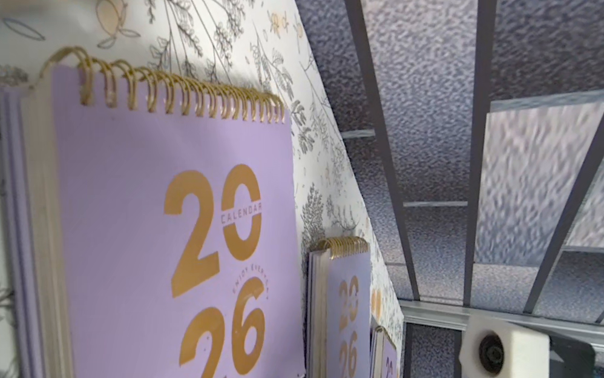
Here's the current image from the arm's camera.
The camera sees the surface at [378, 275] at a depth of 57.6 centimeters.
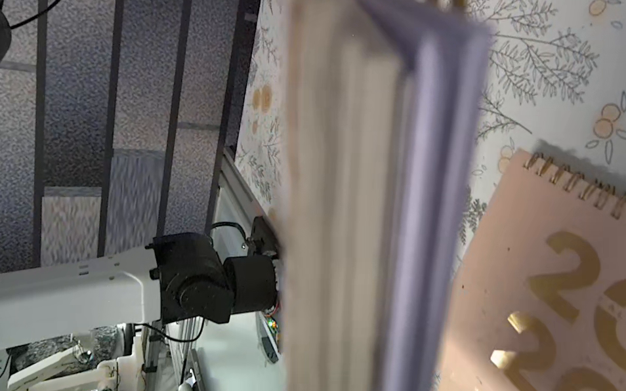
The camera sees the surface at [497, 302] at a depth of 24.6 centimeters.
